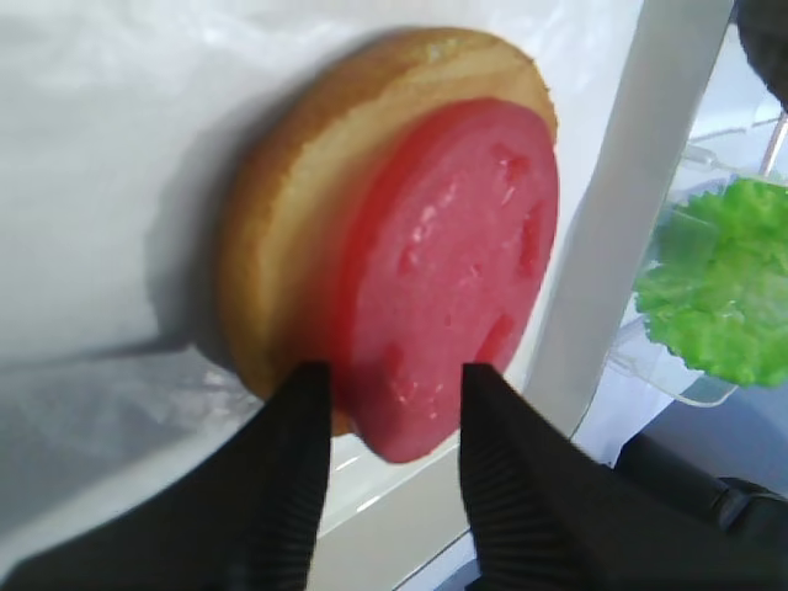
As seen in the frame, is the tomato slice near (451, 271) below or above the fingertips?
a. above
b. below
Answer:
a
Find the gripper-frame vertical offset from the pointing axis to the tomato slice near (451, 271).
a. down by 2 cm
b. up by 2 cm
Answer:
b
